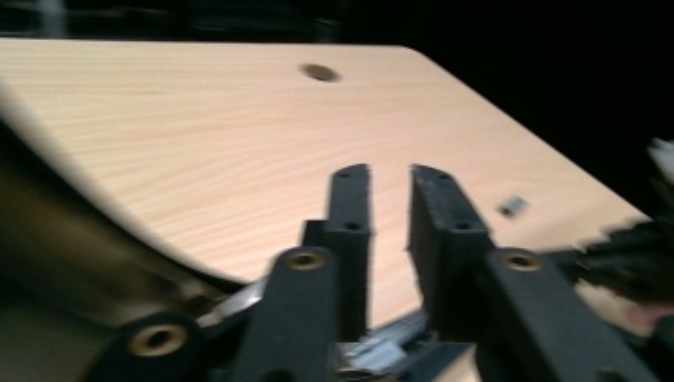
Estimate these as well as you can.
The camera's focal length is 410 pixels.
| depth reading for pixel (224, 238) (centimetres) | 29.2 |
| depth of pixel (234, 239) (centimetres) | 29.3 |
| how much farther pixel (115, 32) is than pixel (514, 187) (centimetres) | 134.4 |
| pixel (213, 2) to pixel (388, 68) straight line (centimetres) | 79.7 |
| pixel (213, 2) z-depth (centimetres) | 118.9 |
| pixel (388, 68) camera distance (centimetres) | 61.3 |
